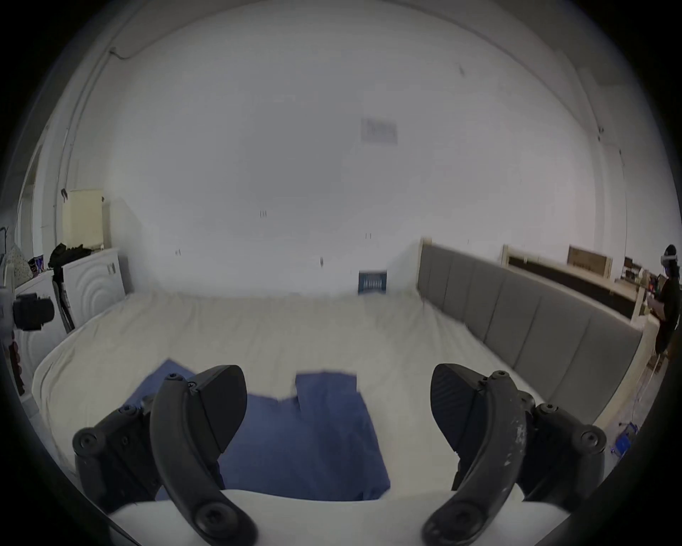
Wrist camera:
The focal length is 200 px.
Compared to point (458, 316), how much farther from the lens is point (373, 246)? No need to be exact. 45 centimetres
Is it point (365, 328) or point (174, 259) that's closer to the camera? Point (365, 328)
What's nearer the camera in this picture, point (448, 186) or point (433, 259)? Point (433, 259)
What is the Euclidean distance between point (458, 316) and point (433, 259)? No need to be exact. 35 centimetres
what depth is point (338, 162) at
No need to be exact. 104 centimetres
